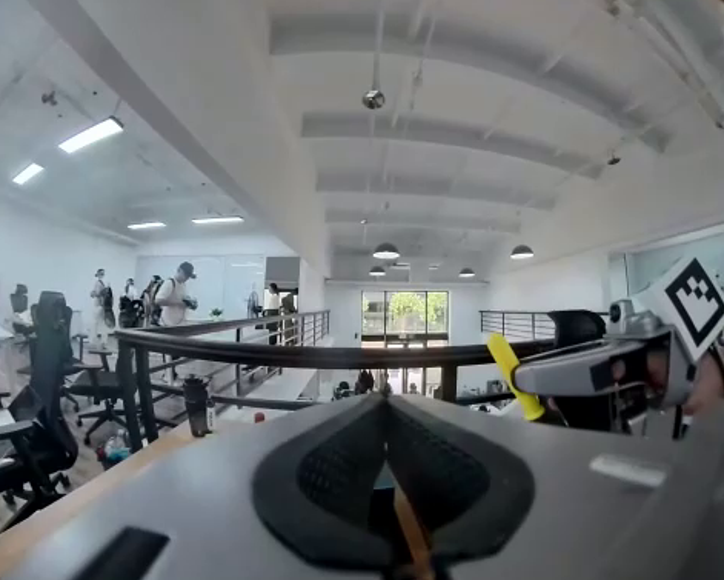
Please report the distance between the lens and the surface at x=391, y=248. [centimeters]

424.8 cm

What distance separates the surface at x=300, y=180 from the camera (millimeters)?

3533 mm

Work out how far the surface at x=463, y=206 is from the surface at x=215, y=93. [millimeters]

5095 mm

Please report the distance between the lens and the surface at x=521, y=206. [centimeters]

430.0 cm

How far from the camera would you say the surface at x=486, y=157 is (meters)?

3.366 m

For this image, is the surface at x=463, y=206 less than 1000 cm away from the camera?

yes

